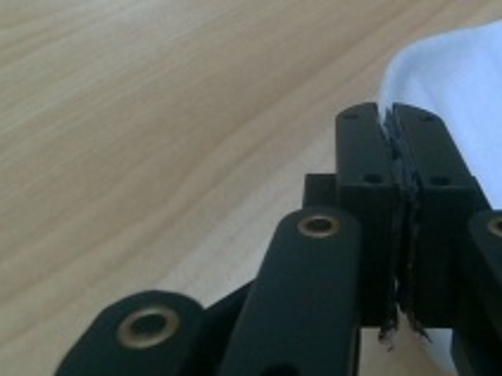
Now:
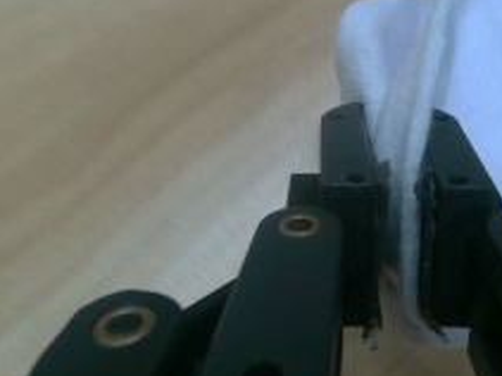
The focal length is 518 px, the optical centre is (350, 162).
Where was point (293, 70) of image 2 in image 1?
[326, 118]
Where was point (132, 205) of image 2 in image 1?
[205, 225]
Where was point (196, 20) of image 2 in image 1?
[250, 82]
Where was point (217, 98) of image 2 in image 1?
[268, 142]
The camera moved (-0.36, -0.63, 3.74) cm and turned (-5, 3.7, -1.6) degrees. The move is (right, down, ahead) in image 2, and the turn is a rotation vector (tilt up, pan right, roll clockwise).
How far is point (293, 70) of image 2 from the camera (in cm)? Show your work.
In image 1: (326, 118)
Lens distortion: small
Corrected for the turn = (326, 118) rotated by (5, -3.7, 1.6) degrees = (294, 71)
Parallax in x = 294 - 293 = 1 px, too small to triangulate
Estimated depth ≈ 14.7 cm
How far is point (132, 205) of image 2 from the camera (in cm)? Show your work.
In image 1: (205, 225)
Lens distortion: small
Corrected for the turn = (205, 225) rotated by (5, -3.7, 1.6) degrees = (168, 176)
Parallax in x = 168 - 132 = 36 px
Pixels from centre = 168 - 350 = -182 px
Depth = (focal length · move right - pixels from centre · move ahead) / parallax = (518 · (-0.36) - (-182) · 3.74) / 36 = (-186.48 - (-680.68)) / 36 = 494.2 / 36 = 13.7 cm
